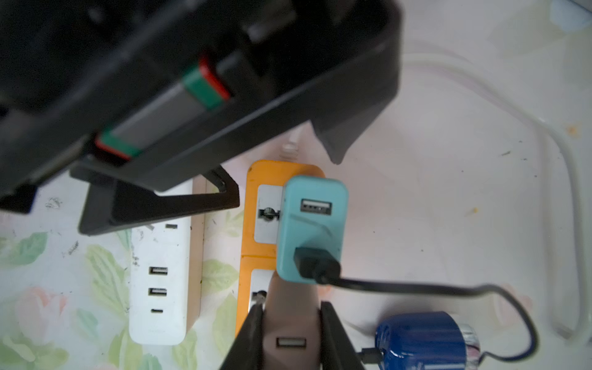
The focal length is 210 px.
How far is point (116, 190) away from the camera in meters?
0.078

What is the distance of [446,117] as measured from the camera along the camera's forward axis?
173 millimetres

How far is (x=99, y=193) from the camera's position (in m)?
0.078

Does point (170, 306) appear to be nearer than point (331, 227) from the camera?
No

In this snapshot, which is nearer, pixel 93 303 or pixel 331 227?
pixel 331 227

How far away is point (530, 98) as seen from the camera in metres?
0.174

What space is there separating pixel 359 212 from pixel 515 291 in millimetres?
155

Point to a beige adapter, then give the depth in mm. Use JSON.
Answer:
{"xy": [291, 320], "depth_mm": 75}

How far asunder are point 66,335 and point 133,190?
0.189m

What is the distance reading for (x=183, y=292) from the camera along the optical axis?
15.2cm

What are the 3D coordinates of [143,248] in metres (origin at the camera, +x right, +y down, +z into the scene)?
(-0.106, 0.037, 0.149)

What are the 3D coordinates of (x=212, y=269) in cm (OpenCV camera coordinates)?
(-6.6, 5.9, 17.4)

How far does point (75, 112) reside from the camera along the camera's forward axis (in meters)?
0.035

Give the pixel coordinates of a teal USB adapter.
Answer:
[310, 231]

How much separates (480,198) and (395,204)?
0.244 ft

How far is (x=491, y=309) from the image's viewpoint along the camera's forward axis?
183mm

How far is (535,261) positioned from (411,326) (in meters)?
0.129

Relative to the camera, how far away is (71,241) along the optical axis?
0.169m

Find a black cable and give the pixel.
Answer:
(416,287)

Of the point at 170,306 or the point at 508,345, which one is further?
the point at 508,345
